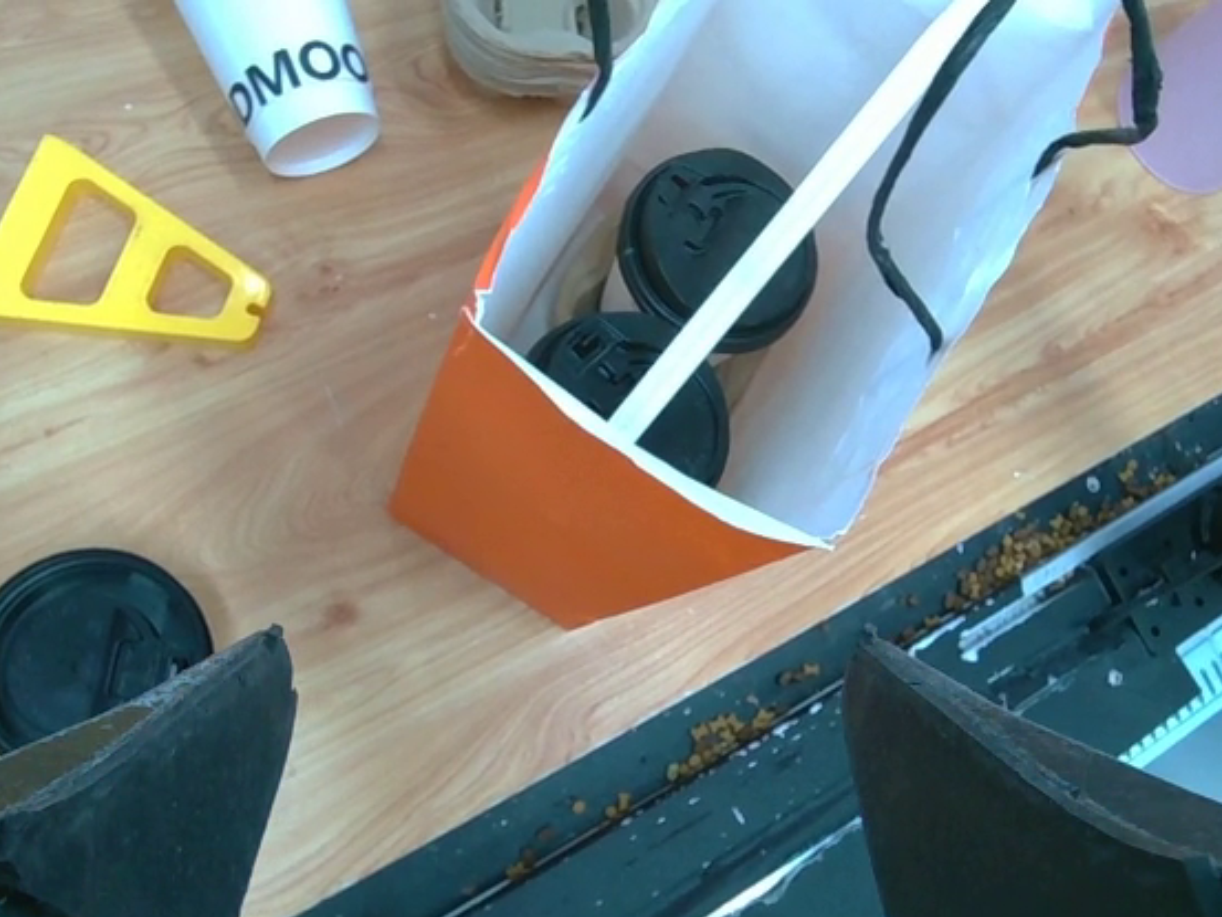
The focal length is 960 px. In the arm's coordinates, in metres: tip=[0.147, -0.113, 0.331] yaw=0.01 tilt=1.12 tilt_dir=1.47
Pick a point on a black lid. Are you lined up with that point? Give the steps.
Black lid: at (87, 630)
Where the gripper would land, going straight down: (415, 715)
Error right in the image ≈ -0.138 m
Error up in the image ≈ 0.029 m
Image right, in the arm's axes = (cos(yaw), sin(yaw)) = (cos(0.01), sin(0.01)) = (1.000, 0.010)
Image up, in the arm's axes = (-sin(yaw), cos(yaw)) = (-0.010, 1.000)
Move = error right · image right + error up · image up = -0.138 · (1.000, 0.010) + 0.029 · (-0.010, 1.000) = (-0.138, 0.028) m
Goal = tip + move = (0.147, -0.113) + (-0.138, 0.028) = (0.009, -0.085) m
Length of the move = √((-0.138)² + 0.028²) = 0.141 m
Lined up (within 0.02 m)? 0.141 ≥ 0.02, so no
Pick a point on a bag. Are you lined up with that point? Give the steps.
Bag: at (756, 93)
Where the gripper would land, going straight down: (415, 715)
Error right in the image ≈ 0.118 m
Error up in the image ≈ 0.253 m
Image right, in the arm's axes = (cos(yaw), sin(yaw)) = (cos(0.01), sin(0.01)) = (1.000, 0.010)
Image up, in the arm's axes = (-sin(yaw), cos(yaw)) = (-0.010, 1.000)
Move = error right · image right + error up · image up = 0.118 · (1.000, 0.010) + 0.253 · (-0.010, 1.000) = (0.115, 0.254) m
Goal = tip + move = (0.147, -0.113) + (0.115, 0.254) = (0.262, 0.141) m
Length of the move = √(0.115² + 0.254²) = 0.279 m
Lined up (within 0.02 m)? 0.279 ≥ 0.02, so no
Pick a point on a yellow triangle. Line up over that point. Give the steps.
Yellow triangle: at (60, 177)
Where the gripper would land, going straight down: (415, 715)
Error right in the image ≈ -0.181 m
Error up in the image ≈ 0.246 m
Image right, in the arm's axes = (cos(yaw), sin(yaw)) = (cos(0.01), sin(0.01)) = (1.000, 0.010)
Image up, in the arm's axes = (-sin(yaw), cos(yaw)) = (-0.010, 1.000)
Move = error right · image right + error up · image up = -0.181 · (1.000, 0.010) + 0.246 · (-0.010, 1.000) = (-0.183, 0.244) m
Goal = tip + move = (0.147, -0.113) + (-0.183, 0.244) = (-0.036, 0.131) m
Length of the move = √((-0.183)² + 0.244²) = 0.305 m
Already lined up (within 0.02 m)? 0.305 ≥ 0.02, so no
